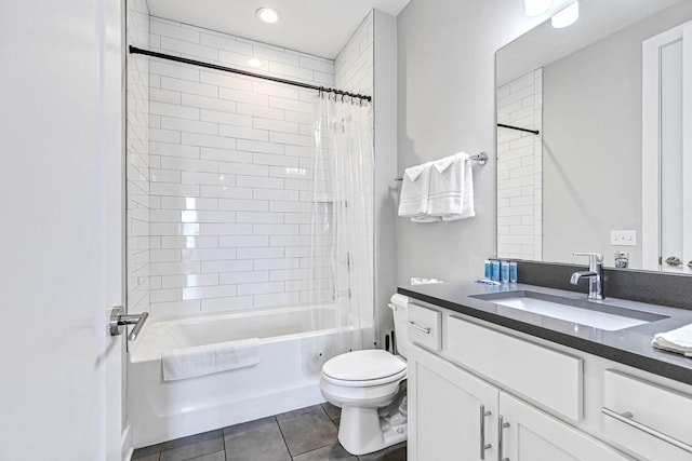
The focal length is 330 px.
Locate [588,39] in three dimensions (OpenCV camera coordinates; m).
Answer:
(0.96, -0.75, 1.28)

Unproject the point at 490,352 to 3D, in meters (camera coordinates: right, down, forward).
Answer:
(0.43, 0.37, 0.98)

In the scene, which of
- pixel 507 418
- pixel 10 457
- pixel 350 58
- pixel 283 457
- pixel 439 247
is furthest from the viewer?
pixel 350 58

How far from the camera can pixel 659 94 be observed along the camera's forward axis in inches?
42.4

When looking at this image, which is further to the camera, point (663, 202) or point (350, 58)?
point (350, 58)

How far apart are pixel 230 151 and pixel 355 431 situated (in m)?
2.26

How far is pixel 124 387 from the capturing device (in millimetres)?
1742

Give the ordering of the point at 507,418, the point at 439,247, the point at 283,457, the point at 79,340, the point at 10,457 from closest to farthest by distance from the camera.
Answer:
the point at 10,457
the point at 79,340
the point at 507,418
the point at 283,457
the point at 439,247

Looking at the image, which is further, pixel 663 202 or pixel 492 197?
pixel 492 197

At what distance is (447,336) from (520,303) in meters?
0.38

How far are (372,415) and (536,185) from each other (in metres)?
1.41

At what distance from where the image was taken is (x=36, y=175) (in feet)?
1.28

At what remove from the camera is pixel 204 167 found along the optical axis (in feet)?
8.76

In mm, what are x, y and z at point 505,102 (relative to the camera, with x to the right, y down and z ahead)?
(794, -641, 1622)

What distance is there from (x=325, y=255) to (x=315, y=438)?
3.52ft

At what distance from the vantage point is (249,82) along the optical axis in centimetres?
282

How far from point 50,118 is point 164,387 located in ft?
6.12

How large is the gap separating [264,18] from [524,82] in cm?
199

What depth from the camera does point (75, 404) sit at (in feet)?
1.62

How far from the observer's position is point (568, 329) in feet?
2.63

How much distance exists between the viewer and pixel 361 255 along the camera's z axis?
231 centimetres

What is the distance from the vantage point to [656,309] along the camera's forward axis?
3.33 ft

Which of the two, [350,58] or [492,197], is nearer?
[492,197]
